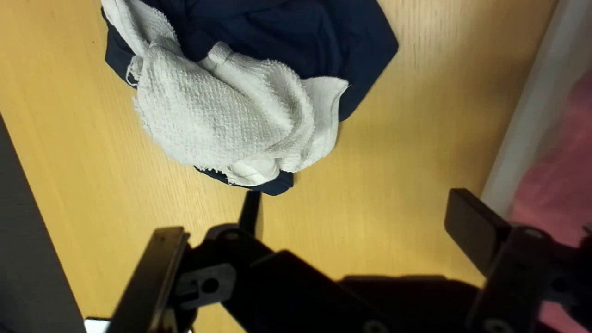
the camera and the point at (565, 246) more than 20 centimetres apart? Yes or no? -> No
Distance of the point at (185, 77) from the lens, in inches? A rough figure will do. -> 11 inches
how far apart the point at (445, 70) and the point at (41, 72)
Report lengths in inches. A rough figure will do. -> 20 inches
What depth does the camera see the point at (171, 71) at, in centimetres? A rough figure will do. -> 29 centimetres
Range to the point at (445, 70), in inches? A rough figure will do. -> 15 inches
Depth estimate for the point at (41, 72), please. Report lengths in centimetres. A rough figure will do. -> 45 centimetres
